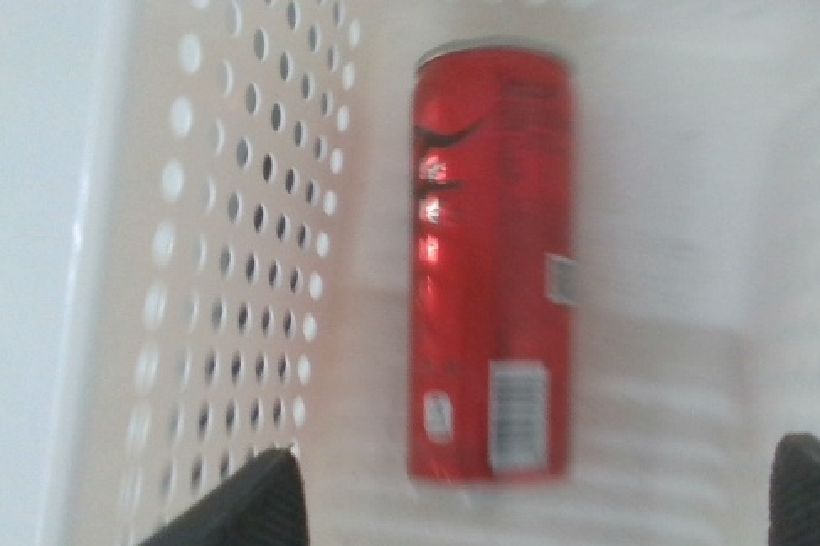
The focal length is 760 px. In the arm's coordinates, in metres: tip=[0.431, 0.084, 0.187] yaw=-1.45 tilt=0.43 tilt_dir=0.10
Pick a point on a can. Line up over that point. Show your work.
Can: at (490, 262)
Where the gripper would land: (526, 431)
Error right in the picture ≈ -0.010 m
Error up in the picture ≈ 0.053 m
Picture right, in the arm's axes = (cos(yaw), sin(yaw)) = (cos(-1.45), sin(-1.45)) = (0.121, -0.993)
Picture up, in the arm's axes = (-sin(yaw), cos(yaw)) = (0.993, 0.121)
Move = error right × picture right + error up × picture up = -0.010 × (0.121, -0.993) + 0.053 × (0.993, 0.121) = (0.051, 0.016) m
Goal = tip + move = (0.431, 0.084) + (0.051, 0.016) = (0.482, 0.100) m
Distance to move = √(0.051² + 0.016²) = 0.053 m
Already lined up (within 0.02 m)? 0.053 ≥ 0.02, so no
